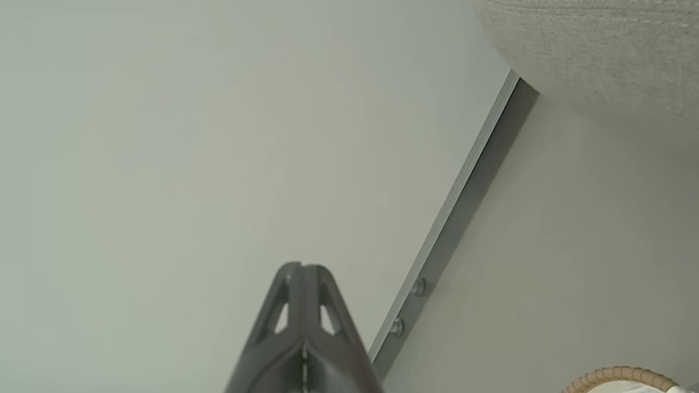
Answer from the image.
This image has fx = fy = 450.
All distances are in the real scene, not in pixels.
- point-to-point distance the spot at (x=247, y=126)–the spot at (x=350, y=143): 15.2 centimetres
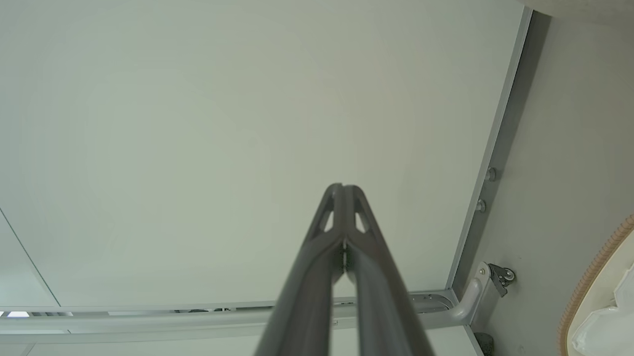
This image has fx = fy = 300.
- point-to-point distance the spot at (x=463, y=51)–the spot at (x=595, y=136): 27.9 centimetres
